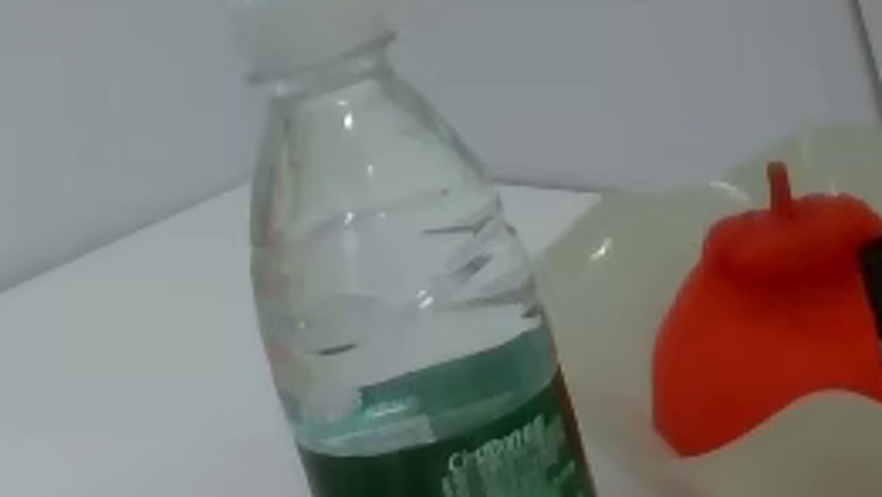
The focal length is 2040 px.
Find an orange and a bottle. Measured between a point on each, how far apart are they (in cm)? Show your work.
Orange: at (768, 322), depth: about 50.6 cm
Bottle: at (441, 437), depth: about 41.5 cm
Gap across the image: about 9.2 cm
Depth gap = 50.6 - 41.5 = 9.1 cm
Total distance = sqrt(gap across the image^2 + depth gap^2) = sqrt(9.2^2 + 9.1^2) = 12.9 cm
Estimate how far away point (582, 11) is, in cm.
80.2
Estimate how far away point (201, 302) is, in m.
0.849
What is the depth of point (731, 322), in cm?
51.2
